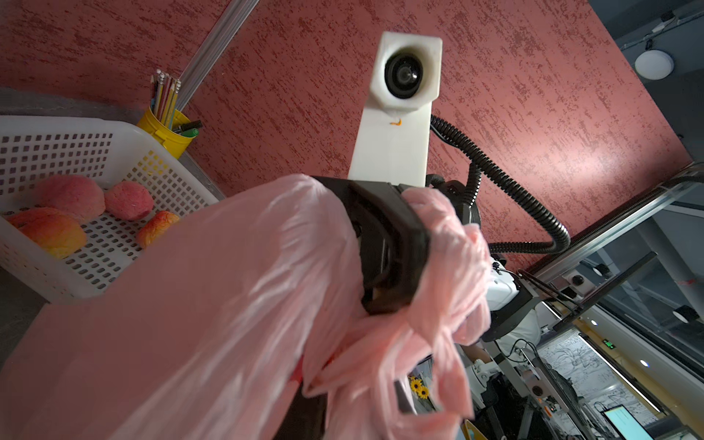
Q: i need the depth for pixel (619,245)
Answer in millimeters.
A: About 648 mm.
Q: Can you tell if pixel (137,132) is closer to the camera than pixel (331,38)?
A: Yes.
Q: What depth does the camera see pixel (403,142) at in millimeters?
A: About 144 mm.
